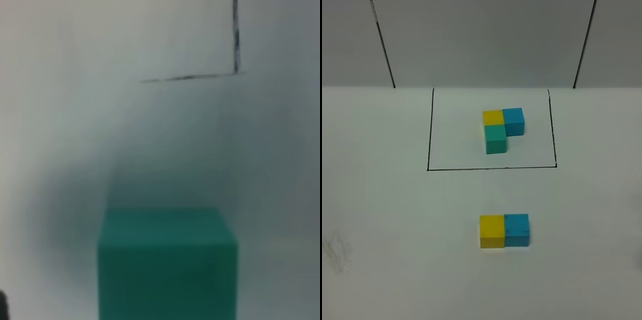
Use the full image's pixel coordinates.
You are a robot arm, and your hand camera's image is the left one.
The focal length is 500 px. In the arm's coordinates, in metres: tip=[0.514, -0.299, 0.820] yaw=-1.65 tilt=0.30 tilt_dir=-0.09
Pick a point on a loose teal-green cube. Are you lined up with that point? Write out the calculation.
Loose teal-green cube: at (166, 289)
Spot straight below the gripper: (170, 284)
Gap right in the picture ≈ -0.001 m
Gap up in the picture ≈ -0.002 m
Picture right, in the arm's axes = (cos(yaw), sin(yaw)) = (cos(-1.65), sin(-1.65)) = (-0.079, -0.997)
Picture up, in the arm's axes = (-sin(yaw), cos(yaw)) = (0.997, -0.079)
Move = gap right * picture right + gap up * picture up = -0.001 * (-0.079, -0.997) + (-0.002) * (0.997, -0.079) = (-0.002, 0.001) m
Target = tip + move = (0.514, -0.299) + (-0.002, 0.001) = (0.512, -0.298) m
Distance to move = sqrt((-0.002)^2 + 0.001^2) = 0.002 m
Lined up (within 0.02 m)? 0.002 < 0.02, so yes
